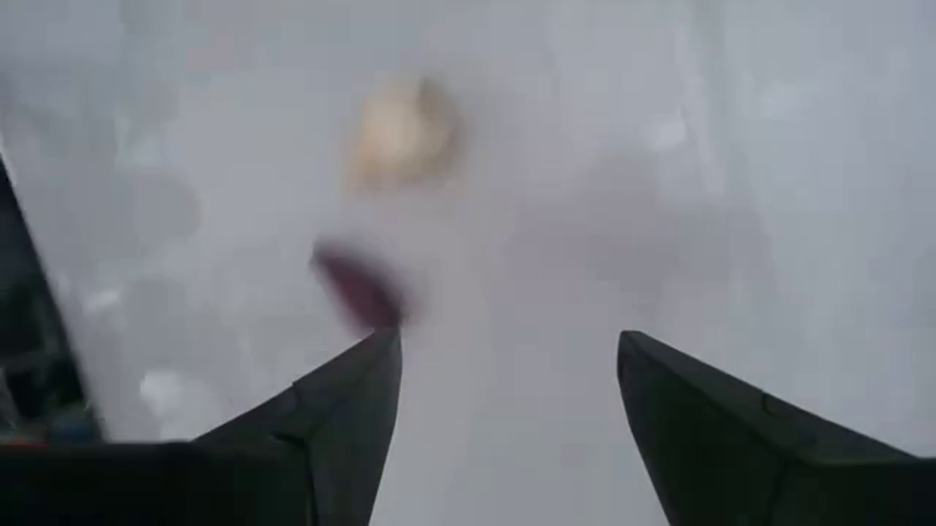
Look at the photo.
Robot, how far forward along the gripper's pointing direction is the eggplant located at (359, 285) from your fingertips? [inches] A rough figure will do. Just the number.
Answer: 5
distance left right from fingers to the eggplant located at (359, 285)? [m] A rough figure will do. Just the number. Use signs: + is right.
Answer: -0.06
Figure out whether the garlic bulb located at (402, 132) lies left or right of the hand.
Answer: left
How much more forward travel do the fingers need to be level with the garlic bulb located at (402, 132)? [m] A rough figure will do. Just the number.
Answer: 0.14
